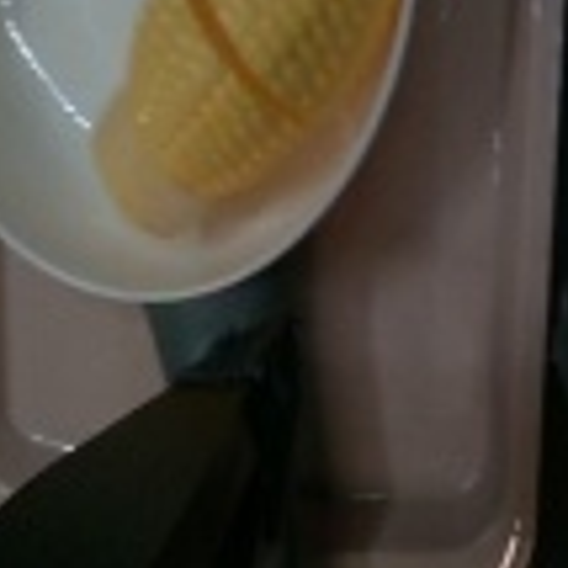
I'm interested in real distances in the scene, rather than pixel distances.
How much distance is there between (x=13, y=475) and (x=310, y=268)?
82mm

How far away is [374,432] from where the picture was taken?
202mm

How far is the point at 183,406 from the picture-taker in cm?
10.9

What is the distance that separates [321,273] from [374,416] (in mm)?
29

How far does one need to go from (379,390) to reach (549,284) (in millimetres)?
45

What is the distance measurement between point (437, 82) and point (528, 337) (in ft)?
0.16

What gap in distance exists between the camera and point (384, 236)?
0.645 ft

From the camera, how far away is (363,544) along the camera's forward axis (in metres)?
0.20

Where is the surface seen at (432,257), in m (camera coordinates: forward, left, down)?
(0.194, -0.035, -0.005)

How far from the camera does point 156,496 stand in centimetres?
9.0

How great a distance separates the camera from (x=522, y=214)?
18.2 cm

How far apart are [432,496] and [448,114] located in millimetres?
68

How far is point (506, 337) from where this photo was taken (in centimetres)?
18.8

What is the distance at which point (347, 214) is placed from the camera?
198 mm

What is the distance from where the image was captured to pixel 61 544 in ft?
0.27

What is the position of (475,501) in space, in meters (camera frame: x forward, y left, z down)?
(0.193, -0.045, 0.038)

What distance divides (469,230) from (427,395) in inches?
1.23

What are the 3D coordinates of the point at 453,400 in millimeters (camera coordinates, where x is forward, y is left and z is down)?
(195, -40, 21)
